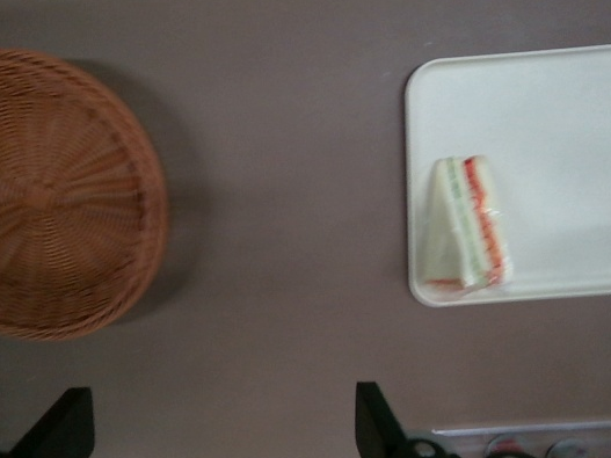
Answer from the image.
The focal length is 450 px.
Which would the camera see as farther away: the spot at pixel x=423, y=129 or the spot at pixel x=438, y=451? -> the spot at pixel x=423, y=129
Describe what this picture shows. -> A view from above shows a round brown basket on the left and a wrapped sandwich on a white tray on the right, on a greyish-brown surface, with black gripper fingers at the bottom edge.
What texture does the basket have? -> Woven wicker texture
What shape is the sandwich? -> The sandwich is a triangular wedge.
